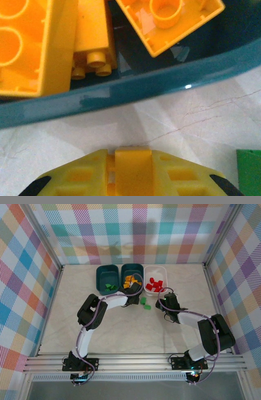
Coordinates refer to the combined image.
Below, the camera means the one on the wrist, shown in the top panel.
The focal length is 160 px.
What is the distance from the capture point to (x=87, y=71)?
0.098 meters

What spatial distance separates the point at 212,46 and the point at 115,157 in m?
0.083

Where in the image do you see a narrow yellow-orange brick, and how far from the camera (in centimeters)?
[132, 176], 8.3 centimeters

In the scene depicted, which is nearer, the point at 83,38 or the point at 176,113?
the point at 83,38

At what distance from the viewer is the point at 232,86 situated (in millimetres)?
99

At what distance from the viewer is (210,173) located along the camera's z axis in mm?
64

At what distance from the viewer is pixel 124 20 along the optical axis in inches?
4.08

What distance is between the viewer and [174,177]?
0.071 meters

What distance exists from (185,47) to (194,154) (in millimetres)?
65

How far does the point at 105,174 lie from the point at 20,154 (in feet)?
0.215

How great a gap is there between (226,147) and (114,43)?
0.092m

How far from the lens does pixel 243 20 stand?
6.9cm

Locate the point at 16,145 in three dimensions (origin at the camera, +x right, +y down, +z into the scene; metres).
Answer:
(-0.072, 0.030, 0.102)

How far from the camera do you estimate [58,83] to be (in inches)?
2.29

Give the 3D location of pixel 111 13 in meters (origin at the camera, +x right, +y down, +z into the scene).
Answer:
(-0.011, -0.053, 0.099)

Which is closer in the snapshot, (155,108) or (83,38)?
(83,38)

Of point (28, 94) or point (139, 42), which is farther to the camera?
point (139, 42)

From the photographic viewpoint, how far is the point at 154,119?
0.099 metres
